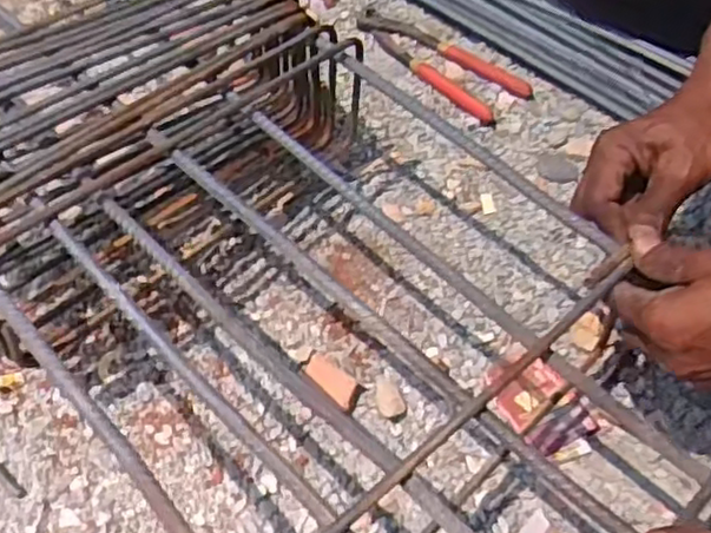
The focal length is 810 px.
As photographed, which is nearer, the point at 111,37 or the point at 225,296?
the point at 111,37

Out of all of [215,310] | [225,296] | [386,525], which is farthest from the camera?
[225,296]

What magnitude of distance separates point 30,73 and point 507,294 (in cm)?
42.8

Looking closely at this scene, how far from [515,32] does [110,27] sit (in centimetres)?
46.2

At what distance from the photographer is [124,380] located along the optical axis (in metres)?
0.67

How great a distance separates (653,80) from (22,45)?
0.58 m

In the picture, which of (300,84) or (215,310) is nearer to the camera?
(215,310)

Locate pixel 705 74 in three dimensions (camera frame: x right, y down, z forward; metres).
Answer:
(0.236, -0.130, 0.562)

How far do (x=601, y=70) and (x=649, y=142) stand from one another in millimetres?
320

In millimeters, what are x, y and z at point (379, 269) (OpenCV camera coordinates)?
(21, 2, 730)

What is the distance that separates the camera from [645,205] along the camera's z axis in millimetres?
556

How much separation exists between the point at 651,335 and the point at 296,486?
0.22 metres

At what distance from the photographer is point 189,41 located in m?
0.63

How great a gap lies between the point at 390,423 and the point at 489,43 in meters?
0.47

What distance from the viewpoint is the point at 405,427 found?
2.111 ft

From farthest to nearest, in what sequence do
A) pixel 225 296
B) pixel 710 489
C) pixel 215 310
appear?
pixel 225 296, pixel 215 310, pixel 710 489

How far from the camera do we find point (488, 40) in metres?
0.91

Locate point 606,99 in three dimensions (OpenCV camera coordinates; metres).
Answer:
(0.250, -0.167, 0.824)

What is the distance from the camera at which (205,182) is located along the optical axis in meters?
0.54

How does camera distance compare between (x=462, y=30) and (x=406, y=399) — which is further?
(x=462, y=30)

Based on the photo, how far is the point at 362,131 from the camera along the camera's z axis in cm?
82.9

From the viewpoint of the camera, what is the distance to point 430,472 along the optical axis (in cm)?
62.5

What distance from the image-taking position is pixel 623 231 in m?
0.55
